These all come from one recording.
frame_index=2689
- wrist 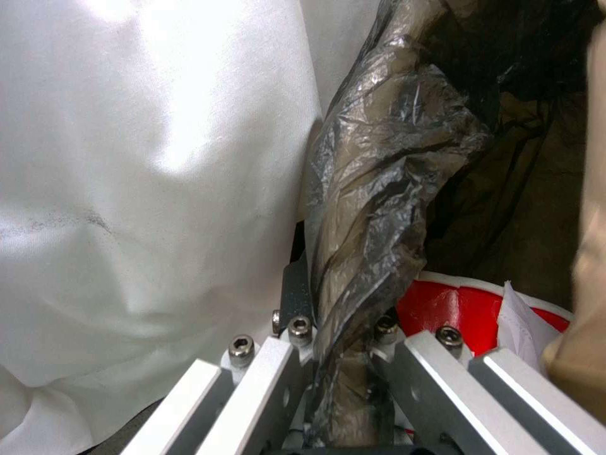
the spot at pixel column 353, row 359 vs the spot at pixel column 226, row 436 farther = The spot at pixel column 353, row 359.
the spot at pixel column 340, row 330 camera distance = 94 millimetres.
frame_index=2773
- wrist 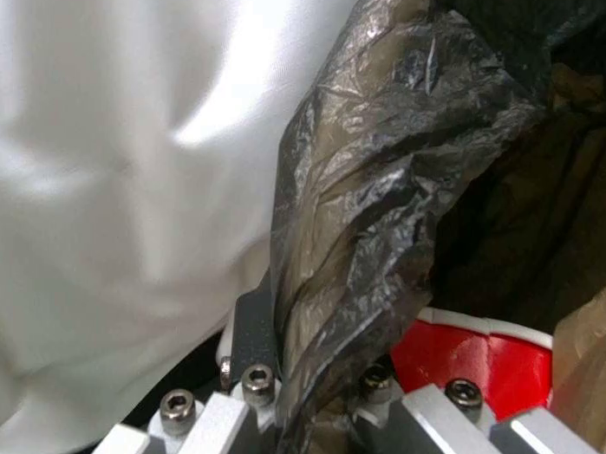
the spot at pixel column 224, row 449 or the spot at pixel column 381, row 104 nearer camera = The spot at pixel column 224, row 449.
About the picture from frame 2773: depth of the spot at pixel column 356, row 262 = 96 millimetres.
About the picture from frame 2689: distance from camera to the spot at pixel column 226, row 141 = 106 millimetres.
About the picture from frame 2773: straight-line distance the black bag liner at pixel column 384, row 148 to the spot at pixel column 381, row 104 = 9 millimetres.
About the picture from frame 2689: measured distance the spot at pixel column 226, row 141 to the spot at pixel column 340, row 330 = 60 millimetres.
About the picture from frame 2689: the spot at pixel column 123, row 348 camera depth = 151 millimetres.
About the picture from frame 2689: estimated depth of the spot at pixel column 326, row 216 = 102 millimetres.
